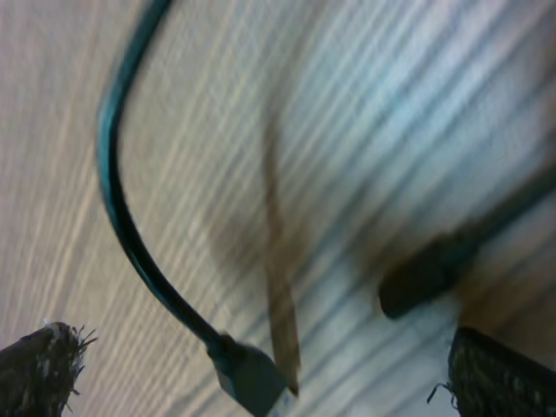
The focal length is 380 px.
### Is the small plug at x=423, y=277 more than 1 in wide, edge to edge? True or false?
false

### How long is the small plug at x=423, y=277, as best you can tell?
about 1.2 in

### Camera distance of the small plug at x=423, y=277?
about 4.0 in

